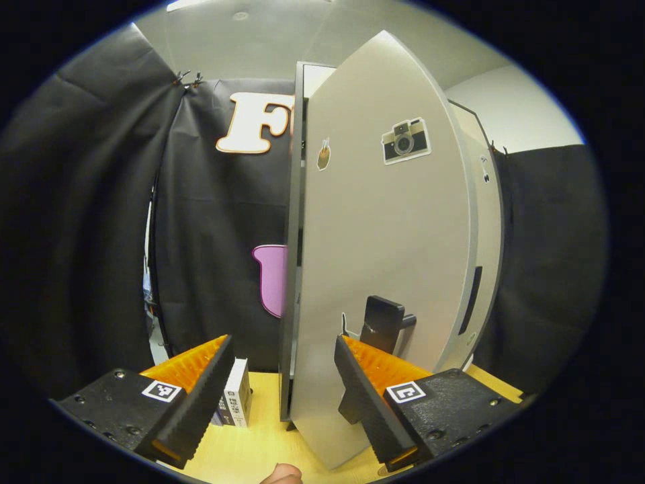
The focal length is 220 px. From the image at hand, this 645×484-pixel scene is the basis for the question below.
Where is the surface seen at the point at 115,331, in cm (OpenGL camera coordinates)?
(-57.0, -29.3, -33.8)

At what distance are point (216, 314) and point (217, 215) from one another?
368 millimetres

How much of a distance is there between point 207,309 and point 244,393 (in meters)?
0.330

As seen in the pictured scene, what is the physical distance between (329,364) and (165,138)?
0.797 m

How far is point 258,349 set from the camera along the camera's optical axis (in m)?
0.660

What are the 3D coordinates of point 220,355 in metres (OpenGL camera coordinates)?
(-0.060, -0.079, -0.103)

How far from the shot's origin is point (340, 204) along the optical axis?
23.7 cm

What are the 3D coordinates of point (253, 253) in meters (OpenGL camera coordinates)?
(-0.204, -0.038, -0.615)

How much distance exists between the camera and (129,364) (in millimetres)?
350

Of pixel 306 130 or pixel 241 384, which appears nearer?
pixel 306 130

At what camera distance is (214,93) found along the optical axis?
1.789ft

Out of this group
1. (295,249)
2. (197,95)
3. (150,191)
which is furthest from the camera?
(197,95)

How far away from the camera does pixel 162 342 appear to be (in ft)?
1.752

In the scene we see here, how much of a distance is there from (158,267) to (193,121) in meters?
0.589

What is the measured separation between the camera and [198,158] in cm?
55.9

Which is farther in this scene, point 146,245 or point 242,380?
point 146,245

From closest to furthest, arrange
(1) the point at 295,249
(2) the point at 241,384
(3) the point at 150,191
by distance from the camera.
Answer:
(1) the point at 295,249
(2) the point at 241,384
(3) the point at 150,191

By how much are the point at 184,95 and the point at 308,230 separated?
2.722 feet

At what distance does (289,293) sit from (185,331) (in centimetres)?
53.0

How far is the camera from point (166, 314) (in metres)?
0.526

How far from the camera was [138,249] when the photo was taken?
45.3 cm

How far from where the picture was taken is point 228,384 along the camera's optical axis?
1.176ft

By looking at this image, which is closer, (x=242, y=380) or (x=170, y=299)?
(x=242, y=380)
